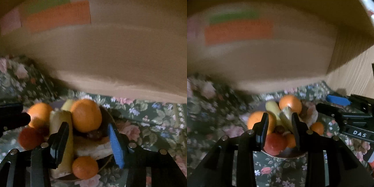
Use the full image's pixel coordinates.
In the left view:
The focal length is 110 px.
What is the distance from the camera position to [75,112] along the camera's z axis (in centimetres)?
17.9

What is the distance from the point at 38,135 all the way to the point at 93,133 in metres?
0.100

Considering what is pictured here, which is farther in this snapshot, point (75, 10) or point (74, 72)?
point (74, 72)

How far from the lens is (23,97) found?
27.5 cm

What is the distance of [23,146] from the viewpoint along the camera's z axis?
5.44 inches

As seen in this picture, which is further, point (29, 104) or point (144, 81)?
point (29, 104)

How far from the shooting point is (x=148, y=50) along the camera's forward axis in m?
0.208

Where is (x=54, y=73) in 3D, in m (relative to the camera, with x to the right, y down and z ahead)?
(-0.124, -0.066, 0.325)

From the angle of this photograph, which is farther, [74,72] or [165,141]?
[74,72]

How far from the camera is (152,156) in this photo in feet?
0.200

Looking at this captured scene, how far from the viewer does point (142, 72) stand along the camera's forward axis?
0.807ft

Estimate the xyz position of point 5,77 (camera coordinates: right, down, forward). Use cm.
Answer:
(-25.9, -5.2, 23.1)

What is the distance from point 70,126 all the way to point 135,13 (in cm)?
25.8

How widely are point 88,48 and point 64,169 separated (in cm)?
25.8

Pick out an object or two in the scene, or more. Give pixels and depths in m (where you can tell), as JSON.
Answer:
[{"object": "floral tablecloth", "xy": [151, 123], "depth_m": 0.221}, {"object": "small orange", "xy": [85, 167], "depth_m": 0.116}, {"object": "banana", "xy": [60, 121]}, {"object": "red apple", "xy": [30, 138], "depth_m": 0.145}]

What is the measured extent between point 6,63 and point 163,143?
17.64 inches

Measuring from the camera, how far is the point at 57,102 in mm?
259

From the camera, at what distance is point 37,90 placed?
0.946 feet
